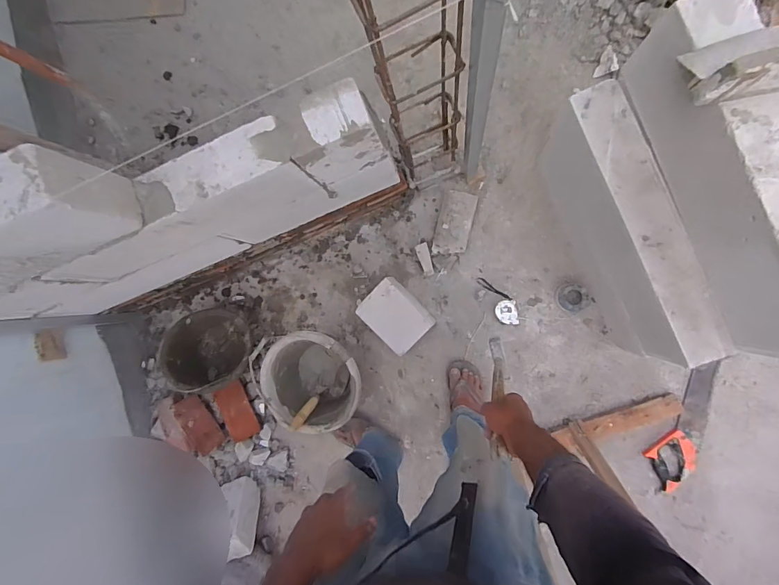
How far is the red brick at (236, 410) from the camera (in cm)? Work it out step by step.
Endpoints: (225, 385), (248, 438)
Actual size ≈ 19.3 cm
Size in the image = √((248 - 225)² + (438 - 385)²) = 58 px
Focal length ≈ 410 px
Distance from the camera = focal length · actual size / size in the image = 410 · 19.3 / 58 = 136.4 cm
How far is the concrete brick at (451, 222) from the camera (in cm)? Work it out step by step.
Endpoints: (461, 191), (445, 254)
Actual size ≈ 20.2 cm
Size in the image = √((461 - 445)² + (254 - 191)²) = 65 px
Distance from the camera = focal length · actual size / size in the image = 410 · 20.2 / 65 = 127.4 cm
